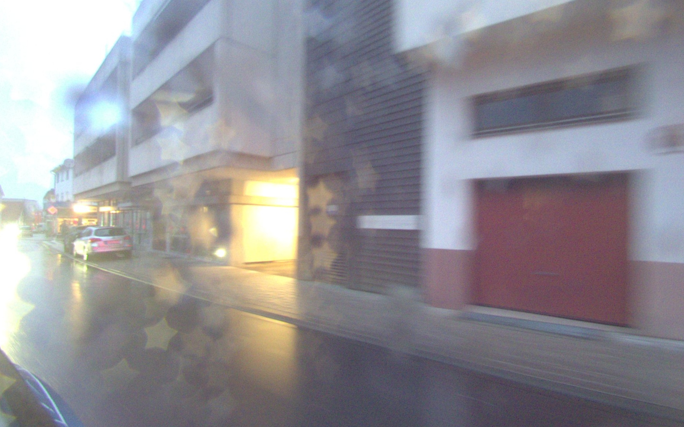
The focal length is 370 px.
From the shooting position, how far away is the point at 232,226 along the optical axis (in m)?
13.2

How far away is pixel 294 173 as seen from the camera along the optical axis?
11524 mm

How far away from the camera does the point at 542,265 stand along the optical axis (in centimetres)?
575

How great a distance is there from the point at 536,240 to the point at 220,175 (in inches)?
381

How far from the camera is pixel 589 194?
17.6 ft

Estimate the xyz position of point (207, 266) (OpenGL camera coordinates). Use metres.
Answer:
(-4.95, -1.90, -13.55)

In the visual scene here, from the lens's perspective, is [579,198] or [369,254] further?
[369,254]

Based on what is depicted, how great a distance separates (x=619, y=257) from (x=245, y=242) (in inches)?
441

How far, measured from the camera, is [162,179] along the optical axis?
13.8 meters

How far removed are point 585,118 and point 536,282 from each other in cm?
245

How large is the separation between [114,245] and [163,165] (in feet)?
17.9

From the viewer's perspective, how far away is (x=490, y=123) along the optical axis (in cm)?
598

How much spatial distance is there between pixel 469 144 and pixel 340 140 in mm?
3477

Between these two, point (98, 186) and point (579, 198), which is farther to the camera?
point (98, 186)

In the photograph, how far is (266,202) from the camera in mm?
14061

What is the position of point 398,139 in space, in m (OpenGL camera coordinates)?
(1.15, 1.46, -7.49)

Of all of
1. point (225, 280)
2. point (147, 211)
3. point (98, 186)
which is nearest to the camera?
point (225, 280)

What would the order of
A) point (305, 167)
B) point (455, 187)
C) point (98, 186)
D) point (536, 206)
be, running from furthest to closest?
1. point (98, 186)
2. point (305, 167)
3. point (455, 187)
4. point (536, 206)

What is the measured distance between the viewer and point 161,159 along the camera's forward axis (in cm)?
1357

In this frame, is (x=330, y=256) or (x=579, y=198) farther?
(x=330, y=256)

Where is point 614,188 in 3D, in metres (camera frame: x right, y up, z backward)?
(3.83, 0.34, -5.18)

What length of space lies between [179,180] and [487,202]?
11.5 m

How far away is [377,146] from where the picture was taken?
792 centimetres
